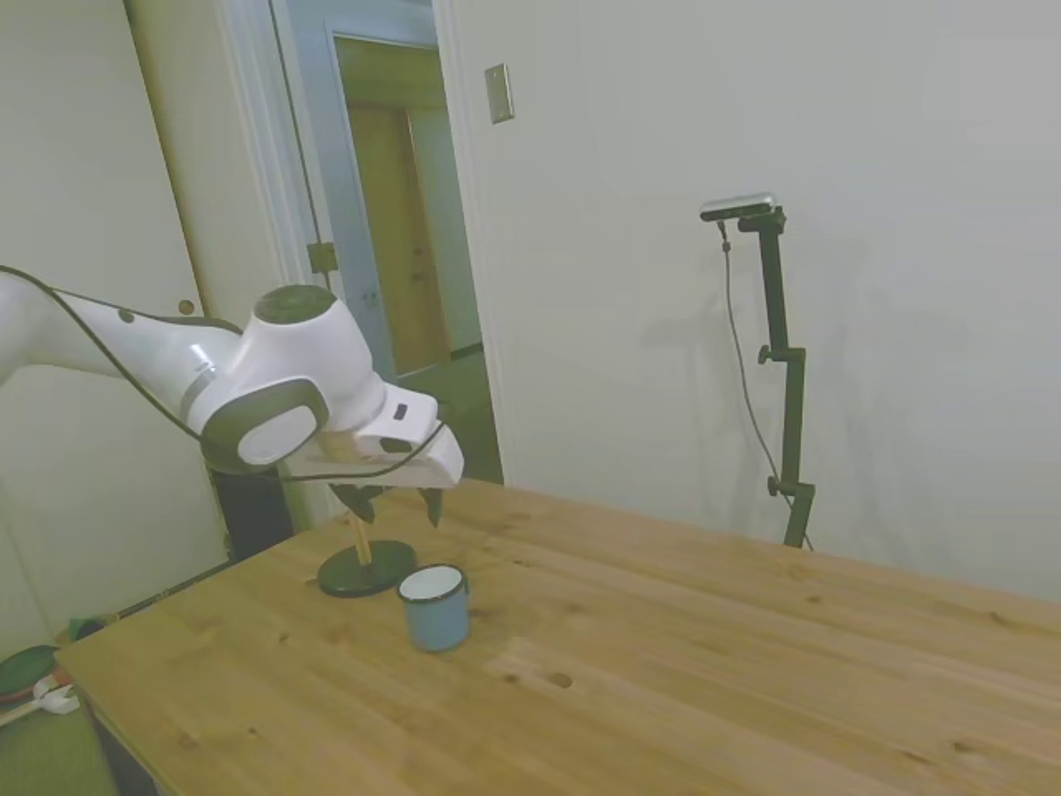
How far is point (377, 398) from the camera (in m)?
0.646
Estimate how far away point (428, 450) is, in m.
0.668
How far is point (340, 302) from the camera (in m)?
0.589
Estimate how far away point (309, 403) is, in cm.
57.2
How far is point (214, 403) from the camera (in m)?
0.542
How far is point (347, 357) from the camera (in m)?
0.592
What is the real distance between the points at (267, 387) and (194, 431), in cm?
7.1
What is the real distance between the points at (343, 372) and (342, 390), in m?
0.019
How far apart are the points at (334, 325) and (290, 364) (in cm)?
4.9
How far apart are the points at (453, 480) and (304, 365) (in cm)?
21.4
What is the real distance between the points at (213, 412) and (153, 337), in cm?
11.0
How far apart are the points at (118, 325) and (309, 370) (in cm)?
16.2
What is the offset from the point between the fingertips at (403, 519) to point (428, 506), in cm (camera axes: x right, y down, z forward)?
3.9, -2.5, -5.1
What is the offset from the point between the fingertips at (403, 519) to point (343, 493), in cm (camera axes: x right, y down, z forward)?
-6.3, -4.0, -4.4
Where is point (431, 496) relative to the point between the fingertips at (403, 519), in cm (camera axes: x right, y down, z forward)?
4.6, -4.0, -6.8
